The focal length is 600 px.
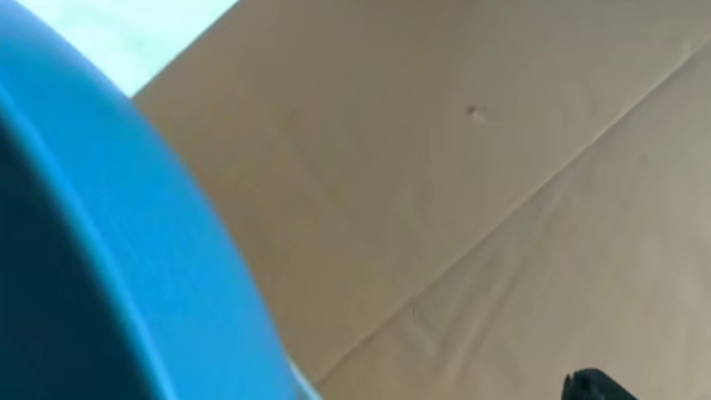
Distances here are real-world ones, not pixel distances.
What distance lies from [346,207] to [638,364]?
0.370 meters

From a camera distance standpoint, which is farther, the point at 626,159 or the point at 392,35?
the point at 392,35

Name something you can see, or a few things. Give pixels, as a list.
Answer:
- plate [50, 227]

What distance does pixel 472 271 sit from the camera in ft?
2.173

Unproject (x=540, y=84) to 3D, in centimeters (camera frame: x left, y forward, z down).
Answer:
(-20.7, 64.5, -12.9)

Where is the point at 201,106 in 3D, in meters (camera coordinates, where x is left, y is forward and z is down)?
(0.180, 0.727, -0.111)

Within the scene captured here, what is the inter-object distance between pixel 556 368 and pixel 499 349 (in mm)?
66

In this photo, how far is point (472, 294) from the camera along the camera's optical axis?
2.173 ft

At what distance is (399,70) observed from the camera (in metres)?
0.677

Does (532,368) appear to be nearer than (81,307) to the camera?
No

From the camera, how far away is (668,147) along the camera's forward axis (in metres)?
0.617

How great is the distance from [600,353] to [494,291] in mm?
135

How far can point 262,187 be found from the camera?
71.1 centimetres

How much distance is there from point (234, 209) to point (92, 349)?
577 millimetres

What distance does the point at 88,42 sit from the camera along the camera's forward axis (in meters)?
0.623

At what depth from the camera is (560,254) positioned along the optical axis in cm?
64.2

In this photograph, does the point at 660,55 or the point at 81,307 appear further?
the point at 660,55

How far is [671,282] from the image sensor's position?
0.618 m
